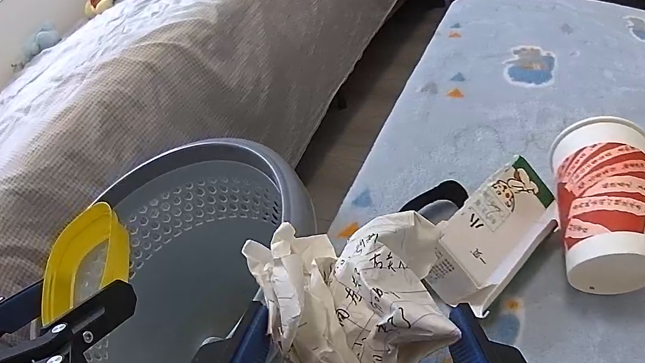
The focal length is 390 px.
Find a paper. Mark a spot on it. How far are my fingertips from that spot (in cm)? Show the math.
Where the fingertips would meet: at (363, 319), depth ≈ 12.9 cm
Paper: at (353, 320), depth ≈ 10.9 cm
Forward = object depth − fingertip depth = 10.9 − 12.9 = -2.0 cm
Right of the fingertips ≈ -0.3 cm
Down from the fingertips ≈ -0.5 cm
Total distance = √(forward² + right² + down²) = √((-2.0)² + (-0.3)² + (-0.5)²) = 2.1 cm
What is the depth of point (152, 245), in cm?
37.1
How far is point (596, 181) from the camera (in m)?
0.171
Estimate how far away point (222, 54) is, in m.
0.624
